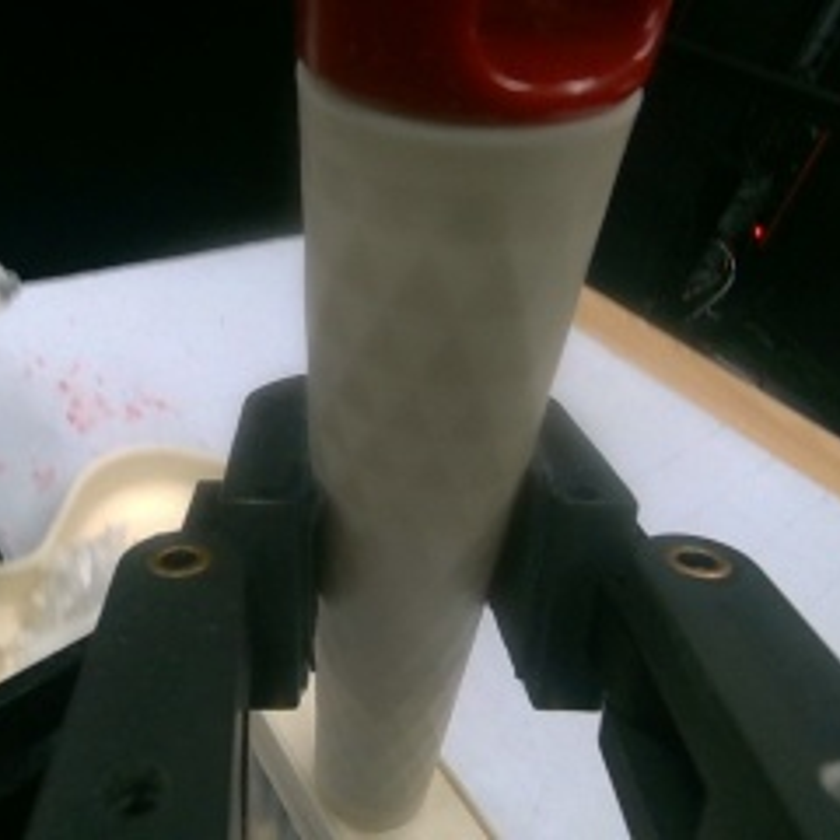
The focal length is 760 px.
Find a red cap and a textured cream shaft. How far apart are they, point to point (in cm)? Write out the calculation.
Red cap: at (442, 61), depth: about 5.1 cm
Textured cream shaft: at (453, 211), depth: about 5.7 cm
Difference across the image: about 0.8 cm
Depth difference = 5.7 - 5.1 = 0.6 cm
Distance = sqrt(difference across the image^2 + depth difference^2) = sqrt(0.8^2 + 0.6^2) = 1.0 cm
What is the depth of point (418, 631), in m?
0.090
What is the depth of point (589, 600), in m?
0.078
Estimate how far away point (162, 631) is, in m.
0.062
